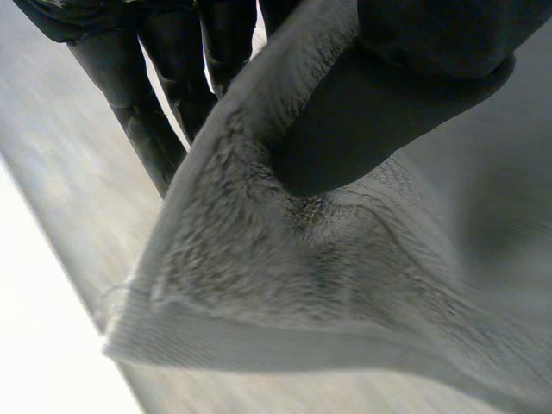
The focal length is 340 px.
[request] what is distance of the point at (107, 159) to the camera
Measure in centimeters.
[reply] approximately 71.2 centimeters
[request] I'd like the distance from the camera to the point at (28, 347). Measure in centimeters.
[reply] approximately 58.8 centimeters
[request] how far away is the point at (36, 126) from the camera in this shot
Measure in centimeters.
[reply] approximately 74.9 centimeters
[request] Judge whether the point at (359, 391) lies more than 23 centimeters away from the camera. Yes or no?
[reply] yes
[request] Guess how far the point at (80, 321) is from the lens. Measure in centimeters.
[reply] approximately 65.4 centimeters
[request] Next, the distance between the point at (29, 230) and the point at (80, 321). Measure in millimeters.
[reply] approximately 223 millimeters
